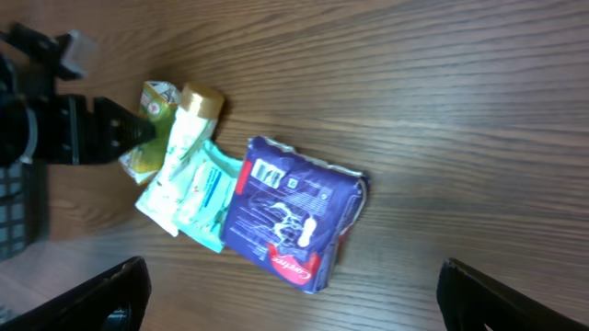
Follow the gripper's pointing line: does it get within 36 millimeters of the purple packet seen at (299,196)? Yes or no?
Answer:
No
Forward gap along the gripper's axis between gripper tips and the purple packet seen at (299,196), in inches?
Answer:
6.9 inches
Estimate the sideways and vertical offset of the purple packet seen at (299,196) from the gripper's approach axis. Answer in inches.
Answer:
0.2 inches to the right / 2.9 inches down
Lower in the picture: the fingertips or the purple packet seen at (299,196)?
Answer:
The fingertips
